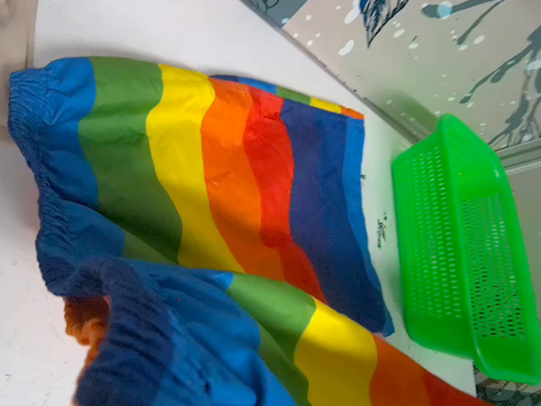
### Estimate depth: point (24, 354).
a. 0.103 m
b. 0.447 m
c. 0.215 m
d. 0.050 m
c

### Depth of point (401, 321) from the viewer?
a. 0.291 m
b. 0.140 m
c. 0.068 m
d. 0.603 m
d

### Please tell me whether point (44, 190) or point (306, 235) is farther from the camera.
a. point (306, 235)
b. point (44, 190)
a

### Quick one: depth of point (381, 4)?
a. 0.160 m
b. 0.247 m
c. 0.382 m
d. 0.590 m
d

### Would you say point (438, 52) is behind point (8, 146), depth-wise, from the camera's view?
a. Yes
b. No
a

